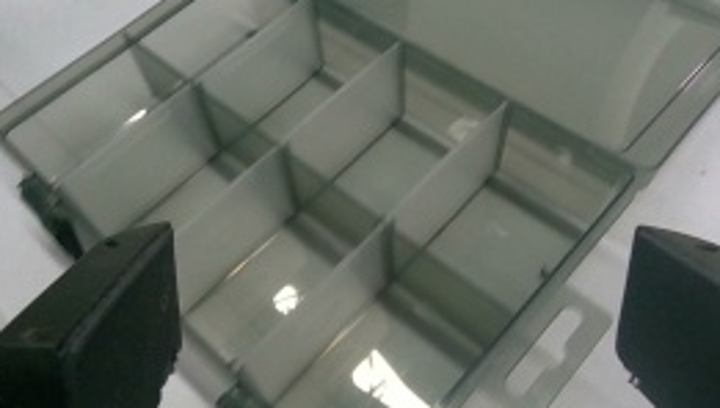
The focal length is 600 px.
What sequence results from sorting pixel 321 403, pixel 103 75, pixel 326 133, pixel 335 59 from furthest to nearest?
pixel 335 59 → pixel 103 75 → pixel 326 133 → pixel 321 403

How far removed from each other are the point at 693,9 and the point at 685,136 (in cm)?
7.6

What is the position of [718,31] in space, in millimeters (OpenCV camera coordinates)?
(161, -77, 275)

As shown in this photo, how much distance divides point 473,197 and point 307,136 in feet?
0.229

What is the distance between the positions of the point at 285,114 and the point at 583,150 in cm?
13.0

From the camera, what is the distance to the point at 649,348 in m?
0.092

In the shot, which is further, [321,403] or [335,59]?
[335,59]

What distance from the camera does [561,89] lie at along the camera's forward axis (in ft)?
0.870

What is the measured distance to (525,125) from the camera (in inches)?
8.32

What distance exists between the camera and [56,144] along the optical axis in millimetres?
248

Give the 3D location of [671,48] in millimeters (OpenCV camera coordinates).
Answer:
(138, -69, 273)

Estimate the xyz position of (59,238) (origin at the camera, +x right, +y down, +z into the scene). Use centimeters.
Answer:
(-11.1, 1.3, 21.7)

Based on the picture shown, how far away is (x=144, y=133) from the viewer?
22.1cm

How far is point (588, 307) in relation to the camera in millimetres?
174

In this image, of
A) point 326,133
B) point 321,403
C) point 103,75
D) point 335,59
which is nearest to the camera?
point 321,403

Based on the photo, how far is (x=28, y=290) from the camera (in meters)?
0.233

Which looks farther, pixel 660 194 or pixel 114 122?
pixel 114 122

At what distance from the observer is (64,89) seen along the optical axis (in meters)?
0.239

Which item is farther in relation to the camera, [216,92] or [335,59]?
[335,59]

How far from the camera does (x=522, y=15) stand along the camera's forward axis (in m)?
0.292

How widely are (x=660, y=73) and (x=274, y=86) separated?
0.551ft

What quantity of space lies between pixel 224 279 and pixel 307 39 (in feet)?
0.362

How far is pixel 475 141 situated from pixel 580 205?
0.179 feet
